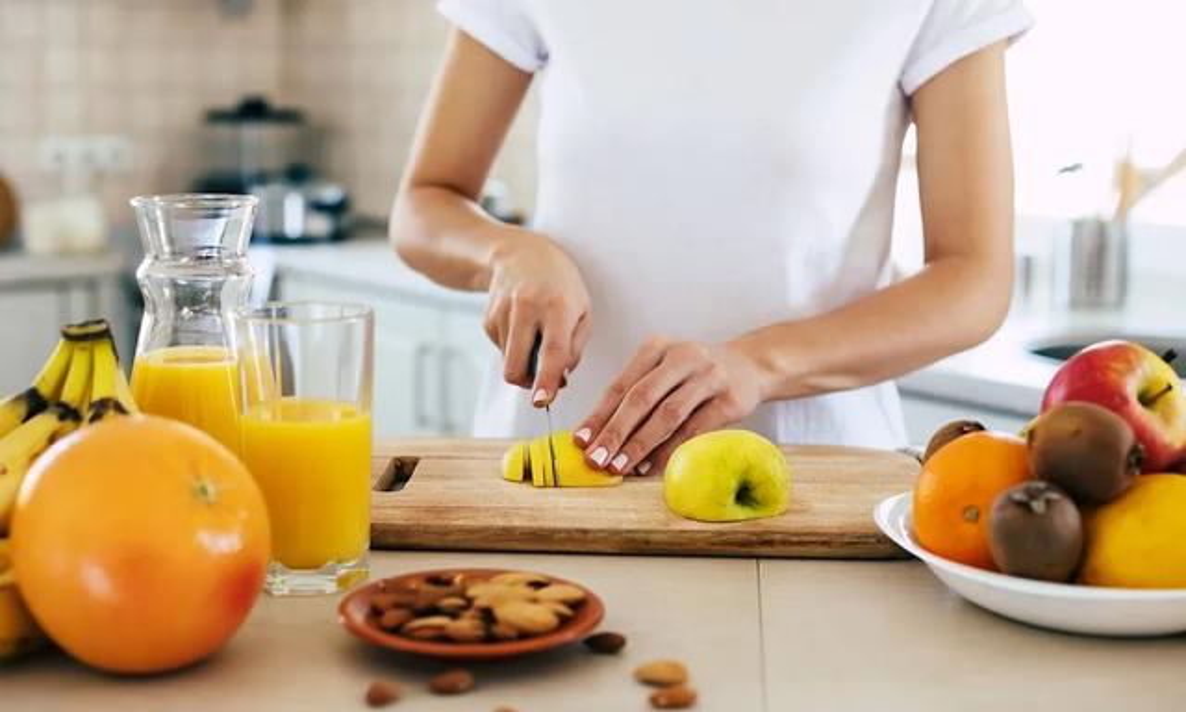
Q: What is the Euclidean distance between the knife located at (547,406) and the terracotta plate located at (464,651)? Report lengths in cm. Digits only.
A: 40.1
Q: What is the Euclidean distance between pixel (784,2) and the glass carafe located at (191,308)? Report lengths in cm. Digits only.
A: 56.3
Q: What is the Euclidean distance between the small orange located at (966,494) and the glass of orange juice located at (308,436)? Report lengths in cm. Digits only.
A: 33.4
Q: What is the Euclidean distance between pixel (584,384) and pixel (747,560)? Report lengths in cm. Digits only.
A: 47.3
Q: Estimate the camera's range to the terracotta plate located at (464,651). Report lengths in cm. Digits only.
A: 121.9
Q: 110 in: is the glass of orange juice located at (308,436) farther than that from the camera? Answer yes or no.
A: no
